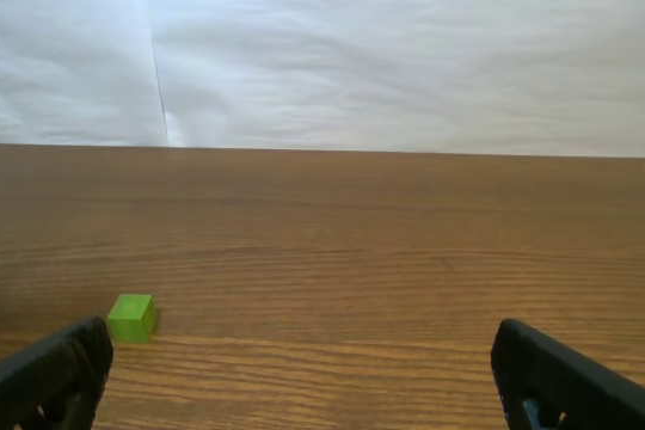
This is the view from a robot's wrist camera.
Give your best guess for how wide the green cube at 131,318 is. A rough figure will do. 0.04 metres
Depth reading at the green cube at 131,318? A rough figure will do. 0.30 metres
